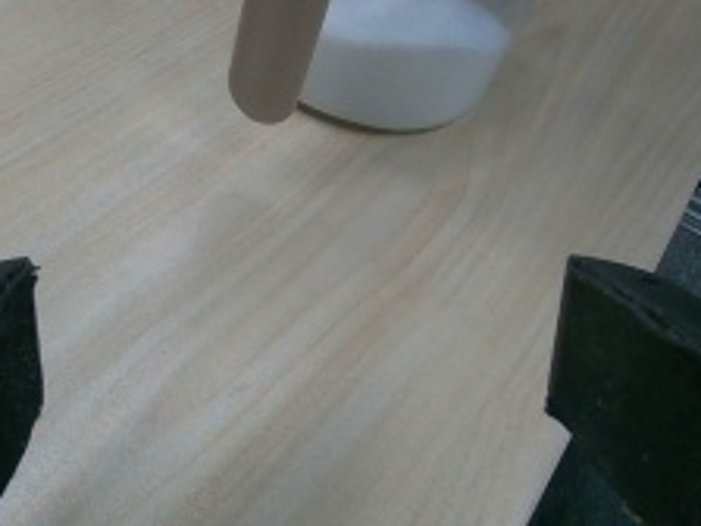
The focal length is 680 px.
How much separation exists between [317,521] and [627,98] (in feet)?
0.59

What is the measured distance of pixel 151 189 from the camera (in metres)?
0.16

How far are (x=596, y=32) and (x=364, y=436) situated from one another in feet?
0.63

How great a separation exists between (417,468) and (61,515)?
0.223ft

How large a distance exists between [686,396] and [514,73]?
0.577 ft

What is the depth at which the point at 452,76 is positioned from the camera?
18.5 centimetres

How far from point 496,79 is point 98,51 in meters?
0.12

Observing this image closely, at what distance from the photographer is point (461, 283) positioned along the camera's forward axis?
6.72 inches

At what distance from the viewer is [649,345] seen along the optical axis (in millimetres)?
80

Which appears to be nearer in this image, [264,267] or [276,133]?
[264,267]

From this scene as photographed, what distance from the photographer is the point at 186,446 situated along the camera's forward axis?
127 millimetres

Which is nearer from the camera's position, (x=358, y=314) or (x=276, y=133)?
(x=358, y=314)

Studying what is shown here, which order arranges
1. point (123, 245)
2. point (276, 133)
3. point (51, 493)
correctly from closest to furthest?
point (51, 493) → point (123, 245) → point (276, 133)

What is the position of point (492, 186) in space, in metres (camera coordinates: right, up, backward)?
(0.038, 0.021, -0.195)

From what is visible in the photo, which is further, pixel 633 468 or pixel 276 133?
pixel 276 133

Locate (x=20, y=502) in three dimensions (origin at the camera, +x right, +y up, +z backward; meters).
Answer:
(-0.058, -0.042, -0.112)

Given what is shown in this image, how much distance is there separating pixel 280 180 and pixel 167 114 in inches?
1.44

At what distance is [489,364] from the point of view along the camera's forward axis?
0.16m

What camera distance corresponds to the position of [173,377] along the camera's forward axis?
0.13 metres

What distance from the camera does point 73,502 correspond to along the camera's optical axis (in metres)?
0.11

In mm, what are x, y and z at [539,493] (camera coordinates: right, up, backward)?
(37, -46, -143)

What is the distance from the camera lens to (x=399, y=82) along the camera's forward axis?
7.09 inches

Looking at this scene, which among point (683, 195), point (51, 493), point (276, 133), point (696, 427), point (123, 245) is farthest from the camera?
point (683, 195)
